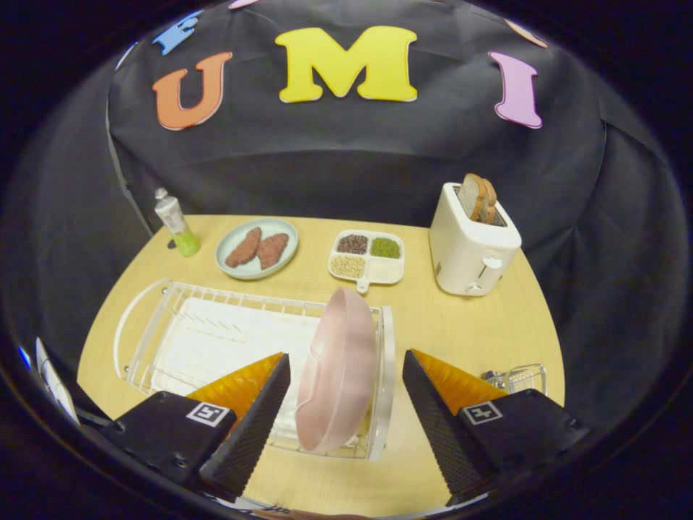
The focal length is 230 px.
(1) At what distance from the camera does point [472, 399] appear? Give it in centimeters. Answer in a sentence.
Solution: In this image, the depth of point [472, 399] is roughly 7.5 cm.
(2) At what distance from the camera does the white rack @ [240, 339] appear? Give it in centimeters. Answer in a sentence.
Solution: In this image, the depth of the white rack @ [240, 339] is roughly 34.3 cm.
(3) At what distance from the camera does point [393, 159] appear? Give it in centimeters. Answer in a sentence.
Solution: In this image, the depth of point [393, 159] is roughly 55.5 cm.
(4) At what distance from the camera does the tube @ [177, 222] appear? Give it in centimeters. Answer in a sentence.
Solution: In this image, the depth of the tube @ [177, 222] is roughly 42.7 cm.
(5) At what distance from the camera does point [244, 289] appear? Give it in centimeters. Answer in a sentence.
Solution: In this image, the depth of point [244, 289] is roughly 44.9 cm.
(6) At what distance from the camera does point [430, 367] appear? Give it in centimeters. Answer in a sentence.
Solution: In this image, the depth of point [430, 367] is roughly 11.4 cm.
